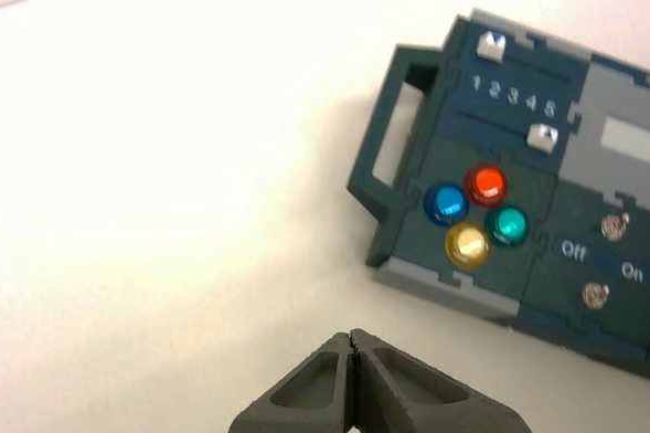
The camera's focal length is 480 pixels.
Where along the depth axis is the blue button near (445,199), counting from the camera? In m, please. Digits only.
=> 0.338
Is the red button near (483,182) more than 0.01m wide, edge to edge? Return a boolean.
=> true
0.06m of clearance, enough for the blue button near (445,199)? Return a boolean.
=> true
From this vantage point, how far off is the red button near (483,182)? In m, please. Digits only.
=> 0.342
